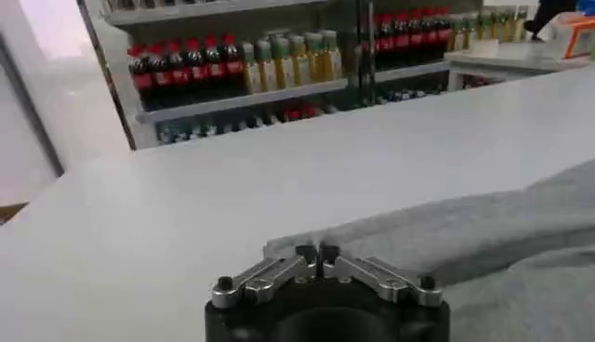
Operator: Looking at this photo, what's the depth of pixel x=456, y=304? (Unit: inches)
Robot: 7.3 in
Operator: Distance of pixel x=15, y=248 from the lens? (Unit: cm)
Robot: 30.8 cm
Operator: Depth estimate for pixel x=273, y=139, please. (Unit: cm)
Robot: 52.0 cm
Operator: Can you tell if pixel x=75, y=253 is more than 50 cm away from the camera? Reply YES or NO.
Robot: NO
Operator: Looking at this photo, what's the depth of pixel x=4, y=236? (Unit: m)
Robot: 0.332 m
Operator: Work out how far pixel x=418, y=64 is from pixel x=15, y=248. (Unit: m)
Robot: 1.516 m
